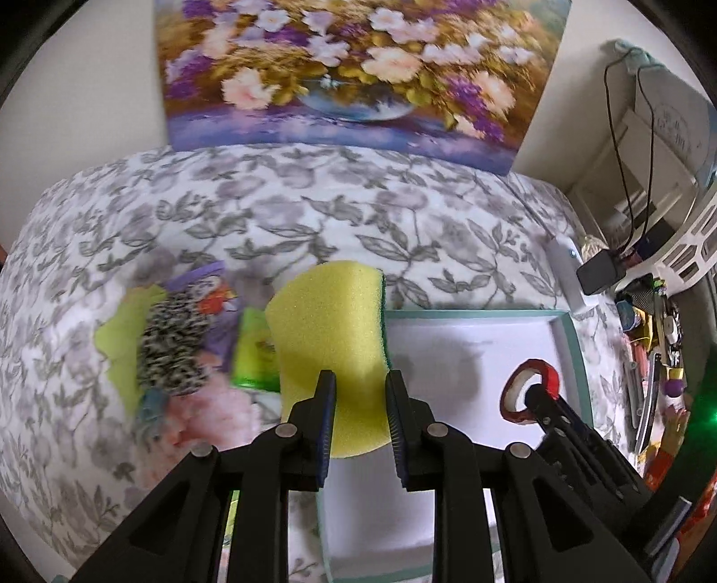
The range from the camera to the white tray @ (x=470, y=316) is 0.250 m.
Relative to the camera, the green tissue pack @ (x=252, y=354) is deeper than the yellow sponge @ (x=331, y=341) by 0.072 m.
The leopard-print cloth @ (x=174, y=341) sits 0.175 m from the camera.
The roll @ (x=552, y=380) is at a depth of 0.155 m.
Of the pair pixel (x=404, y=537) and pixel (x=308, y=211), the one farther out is pixel (x=308, y=211).
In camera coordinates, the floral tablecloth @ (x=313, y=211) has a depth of 0.294 m.
